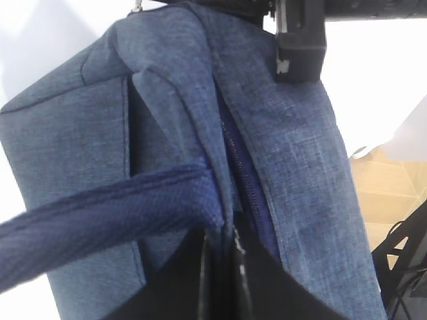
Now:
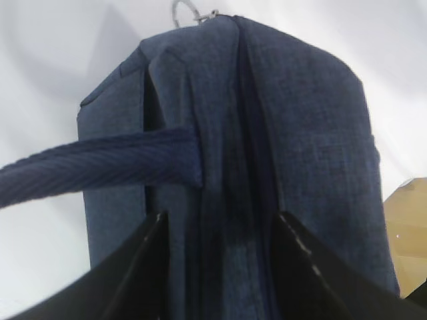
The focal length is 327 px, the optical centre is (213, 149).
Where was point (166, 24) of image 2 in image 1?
out of view
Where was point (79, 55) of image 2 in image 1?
[8, 30]
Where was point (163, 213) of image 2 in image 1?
on the gripper
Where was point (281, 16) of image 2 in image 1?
out of view
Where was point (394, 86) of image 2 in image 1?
[345, 57]
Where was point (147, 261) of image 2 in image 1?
on the gripper
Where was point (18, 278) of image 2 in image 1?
out of view
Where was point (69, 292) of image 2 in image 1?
on the gripper
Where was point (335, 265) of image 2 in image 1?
on the gripper
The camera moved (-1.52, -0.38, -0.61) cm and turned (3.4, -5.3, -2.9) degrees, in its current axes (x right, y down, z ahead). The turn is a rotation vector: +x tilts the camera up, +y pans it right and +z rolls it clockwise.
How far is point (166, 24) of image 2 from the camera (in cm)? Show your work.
Match in image 1: out of view, so can't triangulate
Estimated depth ≈ 29.7 cm
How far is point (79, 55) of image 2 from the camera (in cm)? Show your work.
Match in image 1: (8, 30)
Lens distortion: small
With the camera's turn undone = (8, 30) rotated by (-3.4, 5.3, 2.9) degrees = (57, 48)
Disparity in x = 57 − 79 = -22 px
Pixels from centre = 57 − 213 = -156 px
Depth = (focal length × move right − pixels from centre × move ahead) / disparity = (327 × (-1.52) − (-156) × (-0.61)) / (-22) = (-497.04 − 95.16) / (-22) = -592.2 / (-22) = 26.9 cm
